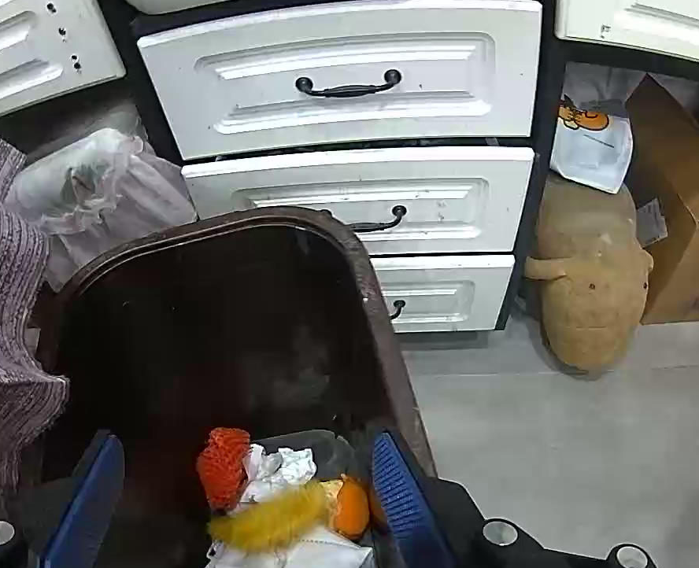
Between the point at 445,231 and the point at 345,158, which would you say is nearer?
the point at 345,158

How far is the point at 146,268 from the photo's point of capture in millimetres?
308

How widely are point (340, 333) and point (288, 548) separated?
186 mm

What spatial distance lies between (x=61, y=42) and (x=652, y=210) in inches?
36.49

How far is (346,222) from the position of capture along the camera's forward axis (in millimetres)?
614

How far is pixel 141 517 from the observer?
0.319 metres

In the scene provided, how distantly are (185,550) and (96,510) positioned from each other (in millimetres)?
359

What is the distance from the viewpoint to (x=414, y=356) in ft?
2.722

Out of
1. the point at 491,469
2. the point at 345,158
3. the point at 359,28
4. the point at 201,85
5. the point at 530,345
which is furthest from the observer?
the point at 530,345

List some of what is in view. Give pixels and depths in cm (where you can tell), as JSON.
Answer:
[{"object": "clear bag", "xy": [92, 188]}, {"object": "dark brown trash bin", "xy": [383, 330], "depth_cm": 24.4}, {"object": "plush toy", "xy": [592, 282], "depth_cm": 67.0}, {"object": "yellow foam net", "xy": [273, 522]}, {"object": "orange-red net", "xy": [222, 467]}]

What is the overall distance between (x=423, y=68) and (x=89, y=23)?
34.7 cm

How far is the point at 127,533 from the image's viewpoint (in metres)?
0.287

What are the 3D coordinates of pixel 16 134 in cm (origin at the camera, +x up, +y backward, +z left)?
(22.3, -54.1, 45.3)

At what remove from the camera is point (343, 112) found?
0.513 meters

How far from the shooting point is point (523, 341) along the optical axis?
0.837 m

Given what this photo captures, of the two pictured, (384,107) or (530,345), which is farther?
(530,345)

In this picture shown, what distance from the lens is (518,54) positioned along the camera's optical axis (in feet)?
1.473

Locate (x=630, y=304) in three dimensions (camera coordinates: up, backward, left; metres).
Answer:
(-0.022, -0.673, -0.449)
